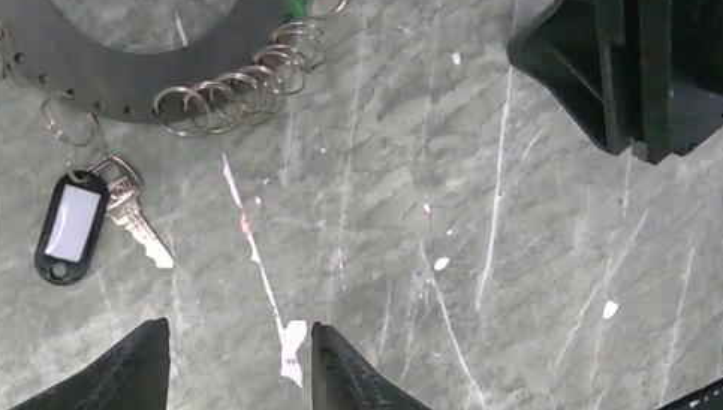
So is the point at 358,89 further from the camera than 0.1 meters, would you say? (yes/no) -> Yes
